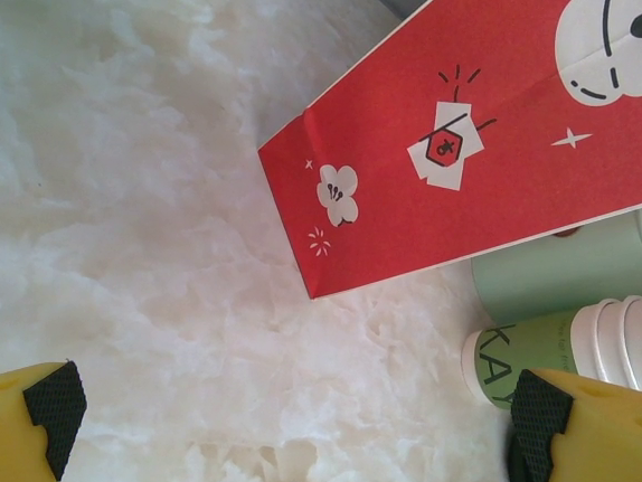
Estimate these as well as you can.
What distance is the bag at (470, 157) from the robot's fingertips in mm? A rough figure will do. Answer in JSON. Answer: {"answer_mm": 138}
